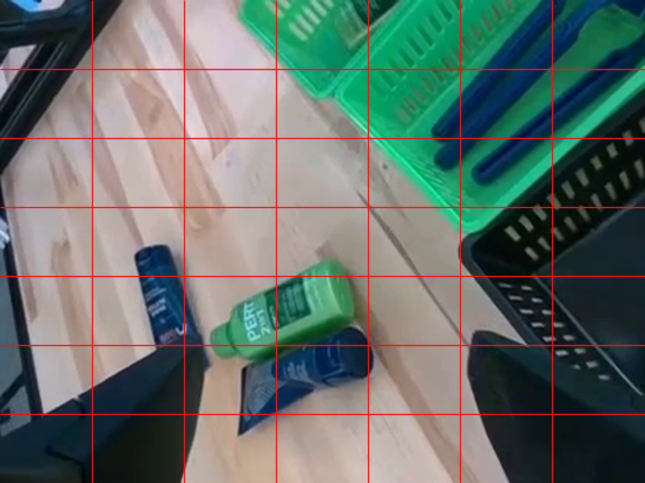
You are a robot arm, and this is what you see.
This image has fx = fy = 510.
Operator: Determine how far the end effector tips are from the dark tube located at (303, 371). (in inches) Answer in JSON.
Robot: {"answer_in": 6.5}
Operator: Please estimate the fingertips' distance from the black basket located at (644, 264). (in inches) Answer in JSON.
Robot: {"answer_in": 6.9}
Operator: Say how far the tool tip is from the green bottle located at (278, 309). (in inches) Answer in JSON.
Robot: {"answer_in": 7.5}
